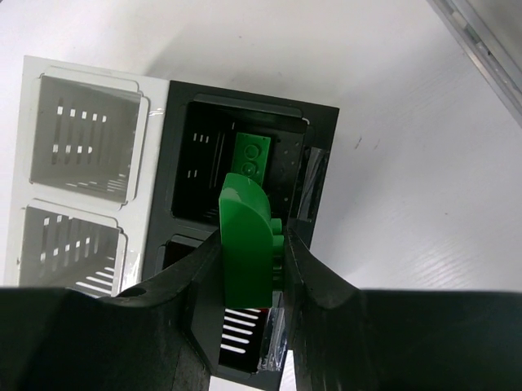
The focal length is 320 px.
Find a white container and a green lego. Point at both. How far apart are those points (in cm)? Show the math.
White container: at (91, 121), depth ≈ 26.7 cm
Green lego: at (250, 151), depth ≈ 29.3 cm
Offset in the image plane ≈ 13.4 cm
Depth offset = 29.3 - 26.7 = 2.6 cm
Total distance = √(offset in the image plane² + depth offset²) = √(13.4² + 2.6²) = 13.6 cm
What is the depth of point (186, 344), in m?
0.07
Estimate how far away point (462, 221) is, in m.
0.30
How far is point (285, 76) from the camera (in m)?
0.32
